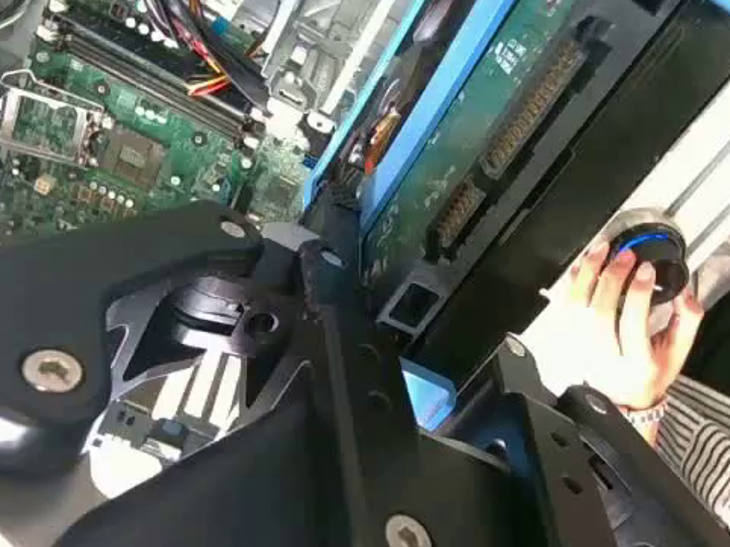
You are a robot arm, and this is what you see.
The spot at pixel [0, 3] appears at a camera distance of 40.2 centimetres.
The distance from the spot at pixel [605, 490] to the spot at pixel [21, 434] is 9.0 centimetres.
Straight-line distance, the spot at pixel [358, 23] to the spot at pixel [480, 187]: 19.5 centimetres.
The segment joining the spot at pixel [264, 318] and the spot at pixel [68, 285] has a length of 3.8 centimetres.
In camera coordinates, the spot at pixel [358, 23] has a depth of 27.6 centimetres.
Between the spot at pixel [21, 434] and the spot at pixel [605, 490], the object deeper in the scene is the spot at pixel [605, 490].
